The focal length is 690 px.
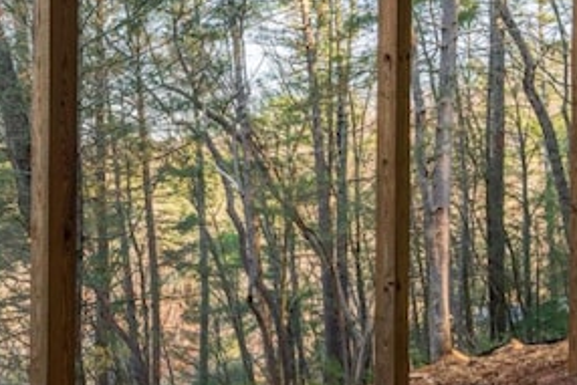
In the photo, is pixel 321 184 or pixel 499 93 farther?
pixel 499 93

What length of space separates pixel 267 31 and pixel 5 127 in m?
3.84

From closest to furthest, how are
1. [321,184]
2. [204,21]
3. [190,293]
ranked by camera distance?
[204,21]
[321,184]
[190,293]

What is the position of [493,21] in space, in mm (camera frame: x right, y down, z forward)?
(3135, -2687, 11586)

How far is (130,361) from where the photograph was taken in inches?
401

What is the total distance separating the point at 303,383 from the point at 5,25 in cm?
663

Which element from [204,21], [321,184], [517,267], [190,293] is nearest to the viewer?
[204,21]

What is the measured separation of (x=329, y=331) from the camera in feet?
37.5

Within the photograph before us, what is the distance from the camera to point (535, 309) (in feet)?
43.9

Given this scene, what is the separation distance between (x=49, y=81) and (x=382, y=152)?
5.06 feet

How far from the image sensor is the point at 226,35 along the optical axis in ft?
28.1

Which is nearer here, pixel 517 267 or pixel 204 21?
pixel 204 21

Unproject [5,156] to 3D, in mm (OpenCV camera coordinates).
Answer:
(-3141, -407, 7262)

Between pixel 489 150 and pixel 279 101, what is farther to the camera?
pixel 489 150

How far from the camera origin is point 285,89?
9903mm

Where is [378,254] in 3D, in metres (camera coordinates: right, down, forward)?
(0.37, 0.27, 3.03)

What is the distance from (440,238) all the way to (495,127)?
4919mm

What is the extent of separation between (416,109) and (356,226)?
10.4 ft

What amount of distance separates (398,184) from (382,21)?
698mm

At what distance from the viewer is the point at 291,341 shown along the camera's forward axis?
10.9 m

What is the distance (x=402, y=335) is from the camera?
3.00 metres

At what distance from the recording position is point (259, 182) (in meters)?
9.32

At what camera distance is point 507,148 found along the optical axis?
49.1 ft
